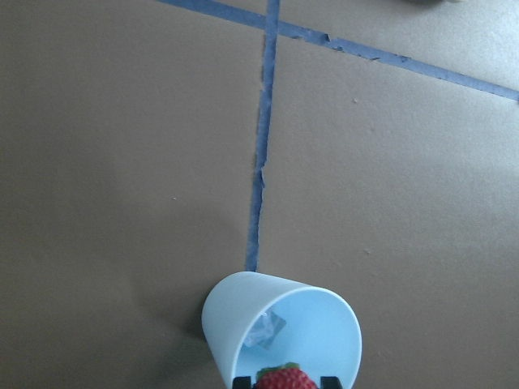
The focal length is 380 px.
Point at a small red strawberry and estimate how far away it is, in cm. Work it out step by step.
Position in the image: (287, 376)
Edges: (256, 376), (307, 376)
Size in pixels = 307 − 256 = 51 px
Physical size ≈ 2.4 cm
Depth = focal length × physical size / size in pixels = 380 × 2.4 / 51 = 17.9 cm
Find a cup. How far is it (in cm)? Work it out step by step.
Position in the image: (319, 338)
Edges: (203, 330), (359, 330)
Size in pixels = 359 − 203 = 156 px
Physical size ≈ 9.2 cm
Depth = focal length × physical size / size in pixels = 380 × 9.2 / 156 = 22.4 cm
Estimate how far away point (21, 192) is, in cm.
20.5
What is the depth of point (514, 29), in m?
0.387
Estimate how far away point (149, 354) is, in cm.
24.0
